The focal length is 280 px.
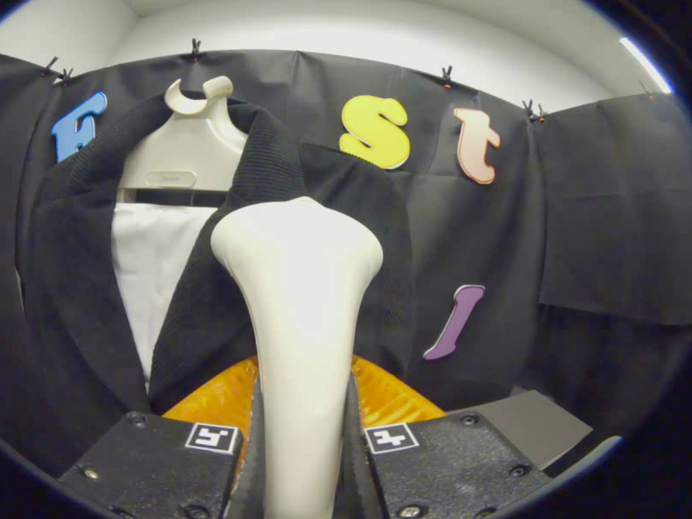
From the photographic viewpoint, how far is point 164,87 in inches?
21.24

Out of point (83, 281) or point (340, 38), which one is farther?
point (340, 38)

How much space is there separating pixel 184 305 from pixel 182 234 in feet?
0.199

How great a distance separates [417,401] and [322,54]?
0.940 metres

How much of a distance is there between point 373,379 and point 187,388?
13.7 centimetres

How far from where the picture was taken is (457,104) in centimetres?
70.8

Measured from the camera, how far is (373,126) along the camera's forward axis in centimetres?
66.4

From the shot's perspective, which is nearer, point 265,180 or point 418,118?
point 265,180

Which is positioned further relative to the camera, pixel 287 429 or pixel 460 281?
pixel 460 281

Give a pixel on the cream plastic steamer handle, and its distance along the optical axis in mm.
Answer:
(299, 335), 110 mm

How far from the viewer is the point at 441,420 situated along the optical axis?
0.071 m

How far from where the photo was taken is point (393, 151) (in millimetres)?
683

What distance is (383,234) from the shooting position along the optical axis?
8.63 inches

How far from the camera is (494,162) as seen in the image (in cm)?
74.4

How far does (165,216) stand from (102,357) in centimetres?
14.3

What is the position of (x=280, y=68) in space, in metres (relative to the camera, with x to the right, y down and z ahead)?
(-0.169, -0.634, 0.600)

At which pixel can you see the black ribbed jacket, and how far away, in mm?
(77, 274), 134 mm

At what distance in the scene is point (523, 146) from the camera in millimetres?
765

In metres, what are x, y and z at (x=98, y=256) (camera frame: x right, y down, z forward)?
(-0.187, 0.001, 0.149)
